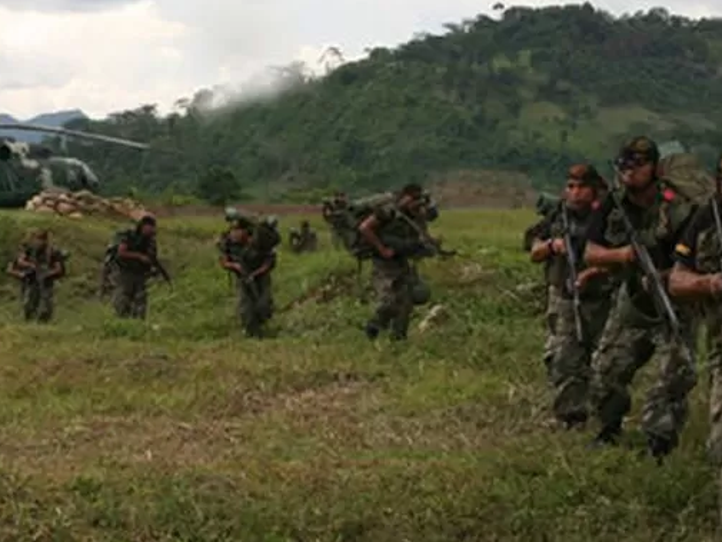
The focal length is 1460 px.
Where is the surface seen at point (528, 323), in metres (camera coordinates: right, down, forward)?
(1.97, 0.62, 17.33)

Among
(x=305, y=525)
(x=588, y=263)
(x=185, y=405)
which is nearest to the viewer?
(x=305, y=525)

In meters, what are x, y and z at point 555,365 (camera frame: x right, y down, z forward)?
(1.36, 0.66, 10.26)

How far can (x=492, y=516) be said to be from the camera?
775 centimetres

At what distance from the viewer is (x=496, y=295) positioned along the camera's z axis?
19317mm

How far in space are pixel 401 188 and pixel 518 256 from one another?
7.73 m

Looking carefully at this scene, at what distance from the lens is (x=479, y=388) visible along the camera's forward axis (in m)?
12.1

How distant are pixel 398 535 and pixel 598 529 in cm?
105

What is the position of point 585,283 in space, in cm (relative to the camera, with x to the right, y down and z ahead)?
(153, 9, 1001)

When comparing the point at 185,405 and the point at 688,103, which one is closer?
the point at 185,405

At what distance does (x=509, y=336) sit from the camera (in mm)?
15272

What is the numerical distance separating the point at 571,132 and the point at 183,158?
19.1 meters

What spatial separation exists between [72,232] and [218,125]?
39.8 m

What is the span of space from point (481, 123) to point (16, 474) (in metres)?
66.3

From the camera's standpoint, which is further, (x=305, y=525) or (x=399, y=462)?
(x=399, y=462)

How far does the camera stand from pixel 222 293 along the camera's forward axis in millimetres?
23780

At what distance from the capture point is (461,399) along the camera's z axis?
11637 millimetres

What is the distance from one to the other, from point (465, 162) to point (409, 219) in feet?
170

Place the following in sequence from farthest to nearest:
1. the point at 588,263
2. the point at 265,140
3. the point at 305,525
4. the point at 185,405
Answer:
the point at 265,140
the point at 185,405
the point at 588,263
the point at 305,525

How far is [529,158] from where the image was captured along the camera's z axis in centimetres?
6820

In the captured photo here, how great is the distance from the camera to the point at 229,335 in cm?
1741

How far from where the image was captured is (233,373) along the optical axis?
42.5 ft

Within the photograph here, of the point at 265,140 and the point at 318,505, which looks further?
the point at 265,140
